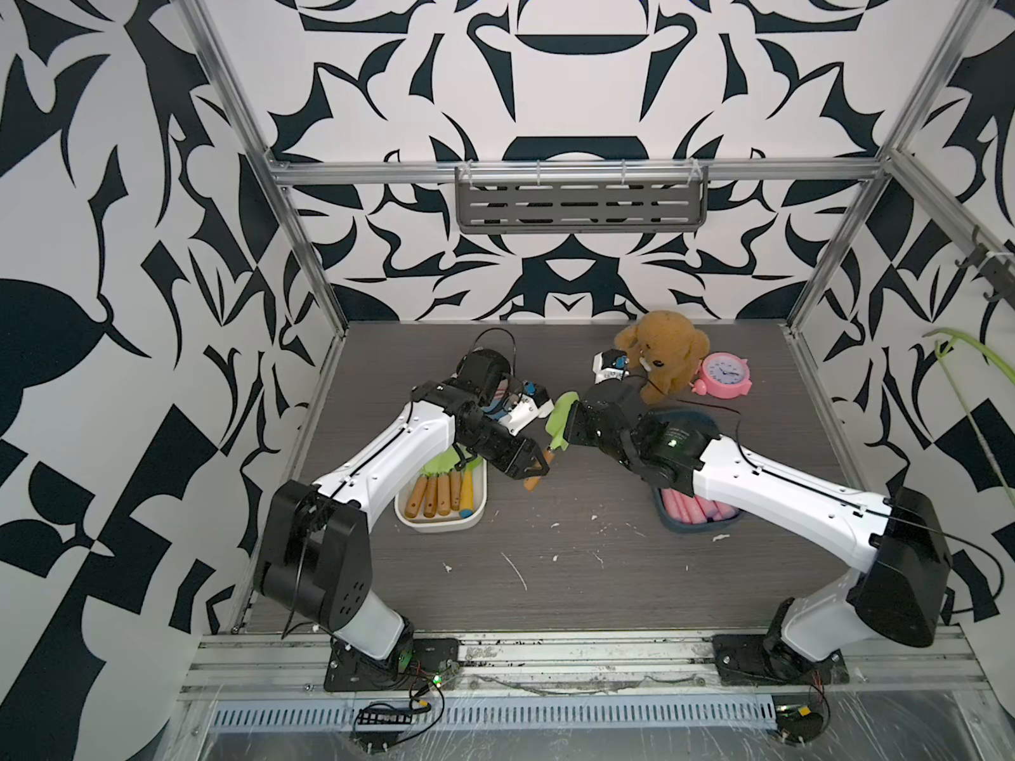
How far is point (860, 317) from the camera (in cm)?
104.0
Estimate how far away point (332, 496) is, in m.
0.460
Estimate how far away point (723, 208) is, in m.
1.028
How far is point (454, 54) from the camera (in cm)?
79.9
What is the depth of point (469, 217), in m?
0.960
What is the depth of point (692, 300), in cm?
123.2
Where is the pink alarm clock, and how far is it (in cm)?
(720, 375), 110.1 cm
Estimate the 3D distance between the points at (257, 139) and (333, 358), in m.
0.518
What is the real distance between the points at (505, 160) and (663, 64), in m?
0.325
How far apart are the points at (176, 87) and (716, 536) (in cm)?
118.1
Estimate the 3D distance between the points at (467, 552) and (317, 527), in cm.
42.1
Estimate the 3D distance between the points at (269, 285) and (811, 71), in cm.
108.3
